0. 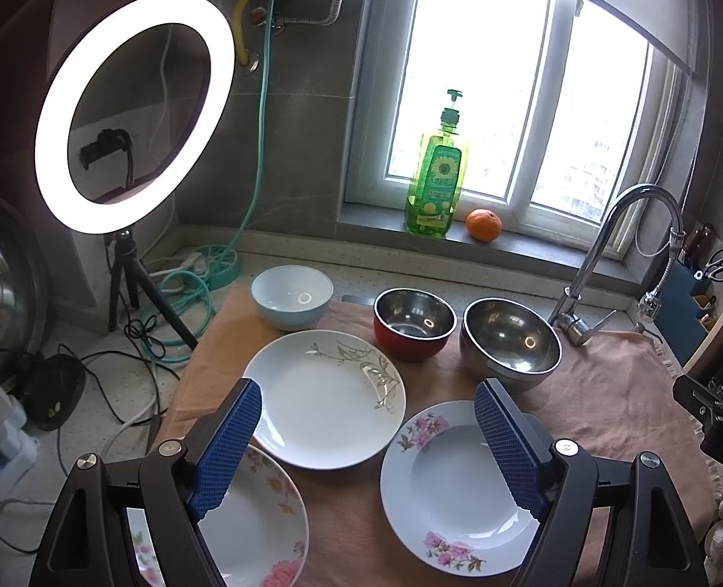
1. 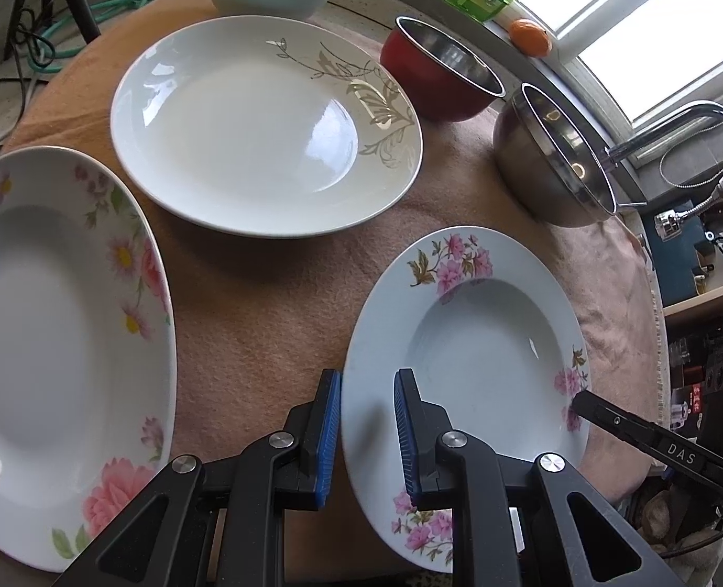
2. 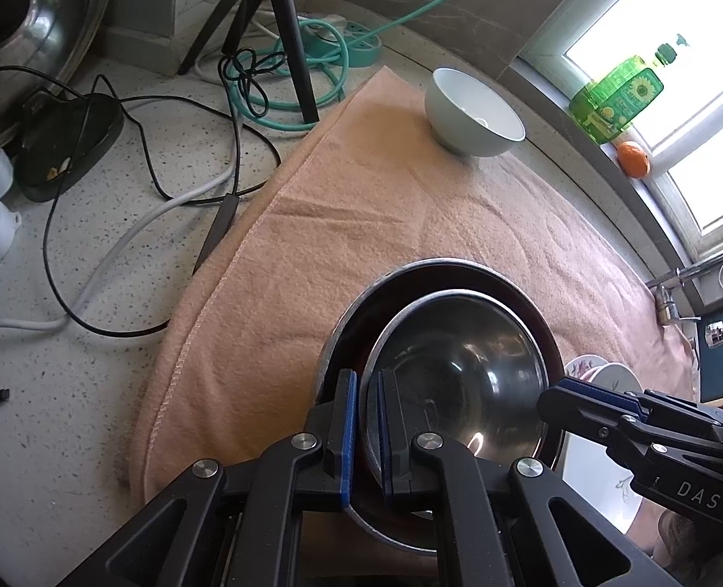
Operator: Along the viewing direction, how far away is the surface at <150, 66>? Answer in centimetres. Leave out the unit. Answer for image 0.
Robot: 35.2
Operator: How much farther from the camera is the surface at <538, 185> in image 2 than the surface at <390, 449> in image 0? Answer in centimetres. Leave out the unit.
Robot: 5.4
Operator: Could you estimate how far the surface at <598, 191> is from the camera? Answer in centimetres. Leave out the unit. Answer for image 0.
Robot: 67.7
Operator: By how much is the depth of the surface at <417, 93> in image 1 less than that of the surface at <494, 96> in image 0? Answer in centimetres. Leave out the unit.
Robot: 35.1
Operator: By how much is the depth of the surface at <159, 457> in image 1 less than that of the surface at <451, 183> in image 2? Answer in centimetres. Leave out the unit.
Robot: 19.6
